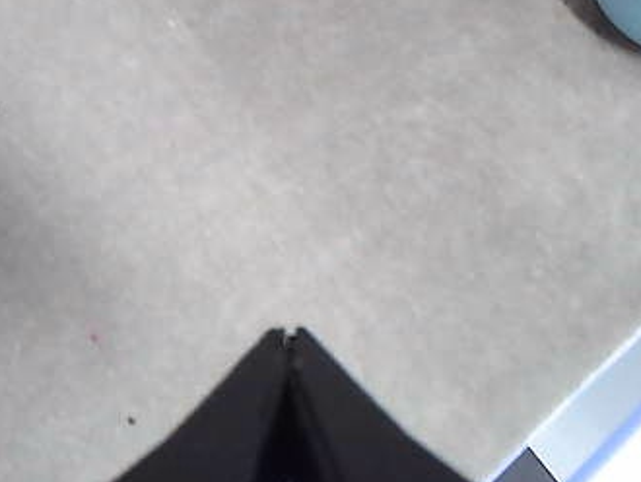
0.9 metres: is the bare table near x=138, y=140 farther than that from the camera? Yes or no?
no
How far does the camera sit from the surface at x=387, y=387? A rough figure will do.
Roughly 38 centimetres from the viewpoint.
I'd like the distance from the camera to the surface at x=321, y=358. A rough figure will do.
12 centimetres from the camera.
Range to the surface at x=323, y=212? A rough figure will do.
The surface at x=323, y=212 sits about 40 centimetres away.
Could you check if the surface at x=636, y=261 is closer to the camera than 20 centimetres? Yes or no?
no
